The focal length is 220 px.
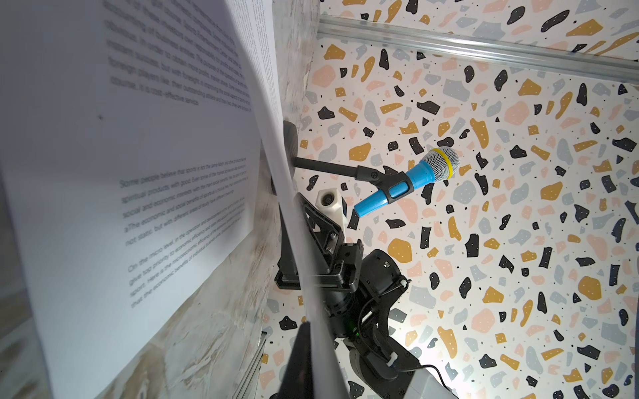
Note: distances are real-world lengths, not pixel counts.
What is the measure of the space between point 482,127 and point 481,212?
0.669 ft

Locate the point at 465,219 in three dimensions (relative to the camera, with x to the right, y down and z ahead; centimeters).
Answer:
(38.5, 2.2, 57.0)

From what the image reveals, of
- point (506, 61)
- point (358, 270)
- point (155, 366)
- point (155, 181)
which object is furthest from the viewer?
point (506, 61)

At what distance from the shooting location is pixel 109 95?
82mm

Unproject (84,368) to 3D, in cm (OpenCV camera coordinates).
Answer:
(-9.4, 6.0, 9.0)

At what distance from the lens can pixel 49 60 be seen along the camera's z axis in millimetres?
64

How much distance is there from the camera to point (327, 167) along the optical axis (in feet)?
1.199

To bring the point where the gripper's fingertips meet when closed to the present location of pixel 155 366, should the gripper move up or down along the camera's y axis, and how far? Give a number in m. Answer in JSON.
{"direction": "down", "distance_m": 0.038}

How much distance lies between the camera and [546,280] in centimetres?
57.3

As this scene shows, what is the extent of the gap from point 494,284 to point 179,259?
0.709 metres

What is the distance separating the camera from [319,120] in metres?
0.563

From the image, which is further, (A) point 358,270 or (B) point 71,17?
(A) point 358,270

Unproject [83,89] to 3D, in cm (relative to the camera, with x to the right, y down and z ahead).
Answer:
(-7.7, -3.8, 7.4)

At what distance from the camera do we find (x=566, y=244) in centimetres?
57.5

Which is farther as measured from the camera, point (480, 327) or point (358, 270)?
point (480, 327)

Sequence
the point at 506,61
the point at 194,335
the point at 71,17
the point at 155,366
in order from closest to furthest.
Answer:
the point at 71,17, the point at 155,366, the point at 194,335, the point at 506,61

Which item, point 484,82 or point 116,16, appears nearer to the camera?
point 116,16

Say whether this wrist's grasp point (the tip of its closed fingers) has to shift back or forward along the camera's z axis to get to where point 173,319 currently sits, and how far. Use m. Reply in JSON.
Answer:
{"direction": "forward", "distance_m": 0.051}

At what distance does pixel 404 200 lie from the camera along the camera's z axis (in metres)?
0.565

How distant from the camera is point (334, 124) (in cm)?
56.4

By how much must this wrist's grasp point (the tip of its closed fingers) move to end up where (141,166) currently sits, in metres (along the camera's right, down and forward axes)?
(-0.078, -0.069, 0.007)

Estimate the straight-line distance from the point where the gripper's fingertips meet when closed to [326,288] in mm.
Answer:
146

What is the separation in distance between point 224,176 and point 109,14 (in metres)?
0.111

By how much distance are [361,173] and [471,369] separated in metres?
0.563

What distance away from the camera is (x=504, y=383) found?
0.553m

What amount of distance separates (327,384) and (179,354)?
0.149 m

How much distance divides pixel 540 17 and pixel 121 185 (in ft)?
2.520
